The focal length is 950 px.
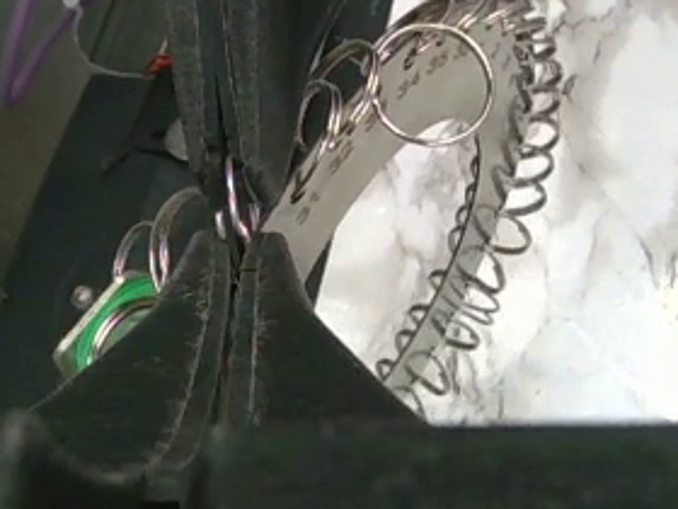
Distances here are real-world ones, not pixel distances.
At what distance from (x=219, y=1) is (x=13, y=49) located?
1.498 ft

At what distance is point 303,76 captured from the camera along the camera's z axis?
153 mm

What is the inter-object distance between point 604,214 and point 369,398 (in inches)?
15.30

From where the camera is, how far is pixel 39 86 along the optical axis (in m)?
0.54

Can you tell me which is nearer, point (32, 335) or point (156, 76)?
point (32, 335)

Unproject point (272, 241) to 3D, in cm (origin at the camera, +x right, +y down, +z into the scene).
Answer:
(-1.0, -0.2, 13.8)

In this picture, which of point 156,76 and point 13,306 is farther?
point 156,76

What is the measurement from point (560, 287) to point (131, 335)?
1.183ft

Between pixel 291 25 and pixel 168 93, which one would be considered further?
pixel 168 93

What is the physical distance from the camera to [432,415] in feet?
1.39

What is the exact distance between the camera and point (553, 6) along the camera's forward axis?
51.4 centimetres

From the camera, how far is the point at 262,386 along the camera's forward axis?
8.8 centimetres

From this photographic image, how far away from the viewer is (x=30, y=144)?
52.2cm

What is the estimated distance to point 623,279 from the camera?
43.8cm

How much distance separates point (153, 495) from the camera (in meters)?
0.05

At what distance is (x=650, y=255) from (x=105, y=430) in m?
0.40

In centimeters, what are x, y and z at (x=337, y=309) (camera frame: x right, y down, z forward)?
(-0.1, 2.4, 45.3)

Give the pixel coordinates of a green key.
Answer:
(102, 323)
